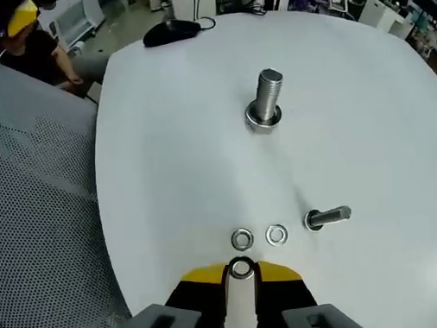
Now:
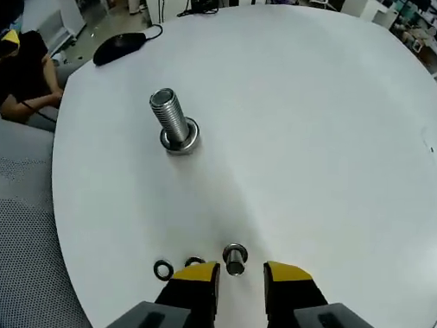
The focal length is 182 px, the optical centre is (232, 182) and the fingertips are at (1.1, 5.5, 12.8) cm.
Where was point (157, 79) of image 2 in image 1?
[213, 66]
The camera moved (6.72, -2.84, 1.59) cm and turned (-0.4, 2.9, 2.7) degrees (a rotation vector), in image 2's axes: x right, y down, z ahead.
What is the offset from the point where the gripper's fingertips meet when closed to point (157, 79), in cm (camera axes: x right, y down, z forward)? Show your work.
Same point in image 1: (213, 66)
Lens distortion: too large to triangulate
Depth by eye ≈ 19.9 cm
Right of the camera ≈ -9.9 cm
Down from the camera ≈ -13.7 cm
Offset = (right, down, depth) - fingertips = (-9.9, -13.7, 19.9) - (1.1, 5.5, 12.8) = (-11.0, -19.2, 7.1) cm
If I closed now, would that point be between the fingertips? no
